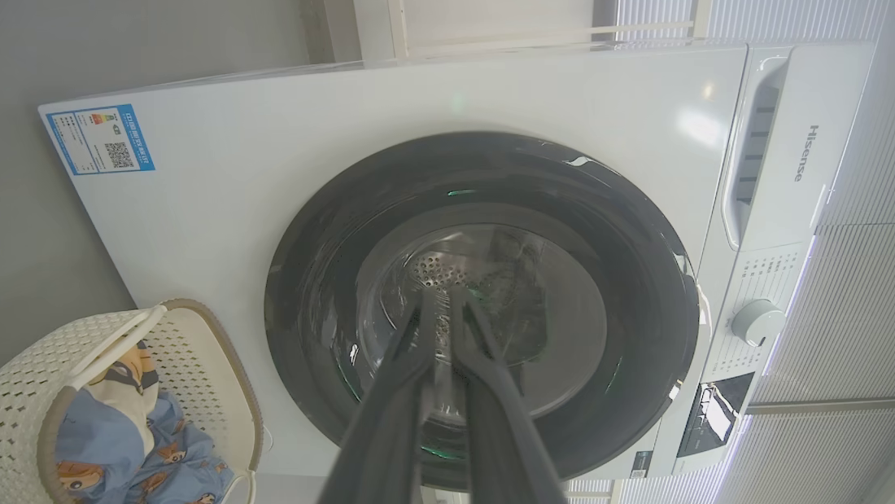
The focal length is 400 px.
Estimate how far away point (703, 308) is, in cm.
45.7
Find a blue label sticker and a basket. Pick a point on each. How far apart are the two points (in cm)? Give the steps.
Blue label sticker: pixel (97, 132), depth ≈ 39.5 cm
Basket: pixel (10, 415), depth ≈ 30.6 cm
Offset in the image plane ≈ 25.7 cm
Depth offset = 39.5 - 30.6 = 8.9 cm
Straight-line distance = sqrt(offset in the image plane^2 + depth offset^2) = sqrt(25.7^2 + 8.9^2) = 27.2 cm
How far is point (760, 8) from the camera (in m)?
1.07
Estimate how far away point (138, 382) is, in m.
0.43
